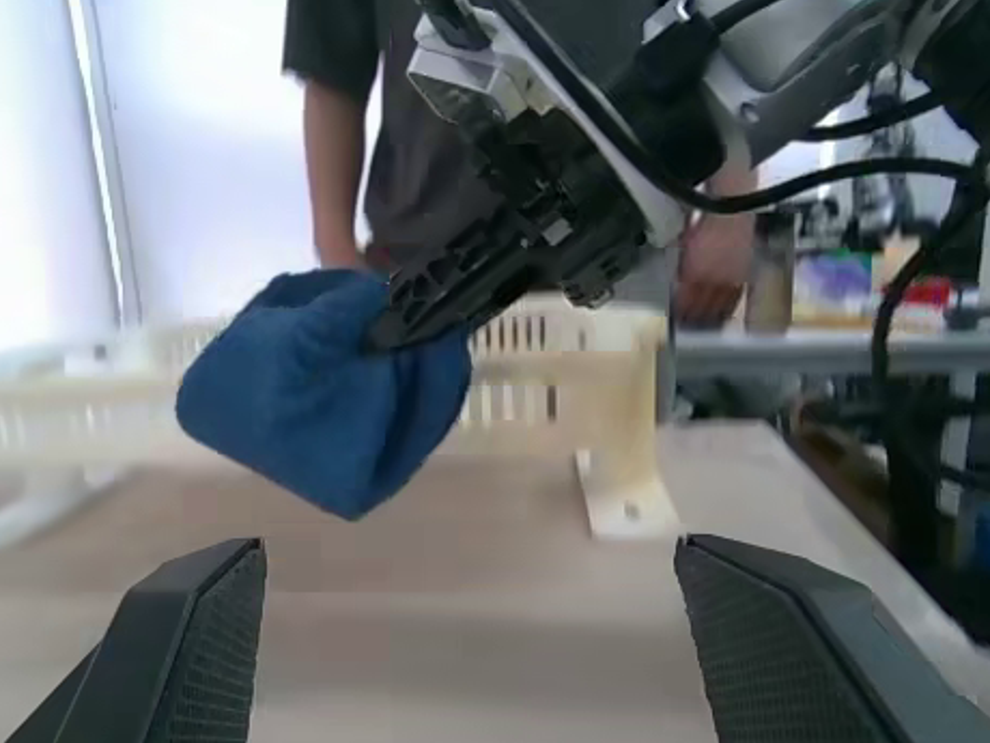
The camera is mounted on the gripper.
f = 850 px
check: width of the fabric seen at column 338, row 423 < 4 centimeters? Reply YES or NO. NO.
